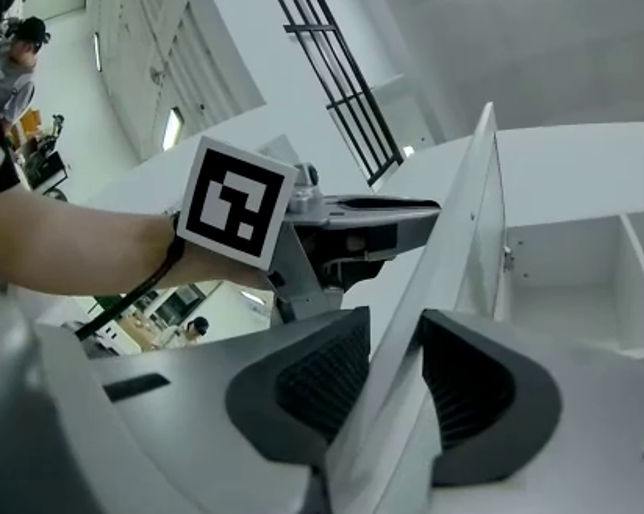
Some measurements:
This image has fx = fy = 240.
(1) So how far away from us is pixel (429,69) in this picture?
a) 5.8 m b) 2.9 m c) 1.4 m d) 11.8 m
Solution: b) 2.9 m
(2) At what distance from the camera does pixel (296,102) appear?
a) 1.4 m b) 1.0 m c) 2.0 m d) 0.7 m
Solution: a) 1.4 m
(3) Find the distance between pixel (469,60) and the camera.
a) 2.6 m b) 0.6 m c) 1.3 m d) 0.3 m
Solution: a) 2.6 m
(4) I need to know: is pixel (586,139) nearer the camera than pixel (360,42) is?
a) Yes b) No
Solution: a) Yes
(5) Give me the depth of pixel (591,278).
a) 0.4 m b) 0.2 m
Solution: a) 0.4 m
(6) Let me check the distance from pixel (296,102) to pixel (591,278).
a) 3.6 m b) 1.8 m
Solution: b) 1.8 m
